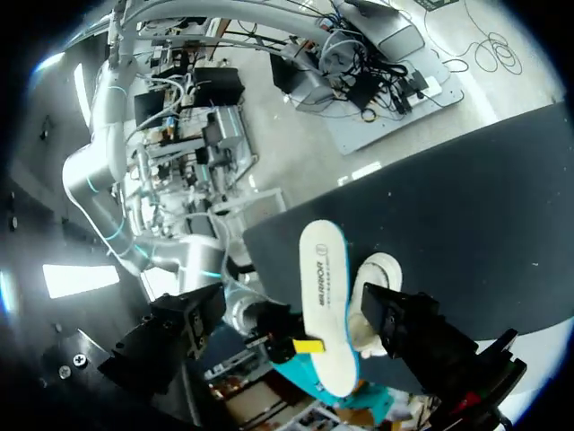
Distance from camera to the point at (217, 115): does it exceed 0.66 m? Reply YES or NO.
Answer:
YES.
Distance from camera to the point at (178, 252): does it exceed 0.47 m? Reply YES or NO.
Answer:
NO.
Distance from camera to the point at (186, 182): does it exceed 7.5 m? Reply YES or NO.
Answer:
NO.
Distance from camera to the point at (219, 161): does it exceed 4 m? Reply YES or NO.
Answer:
NO.
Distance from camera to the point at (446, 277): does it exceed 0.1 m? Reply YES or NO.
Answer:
YES.
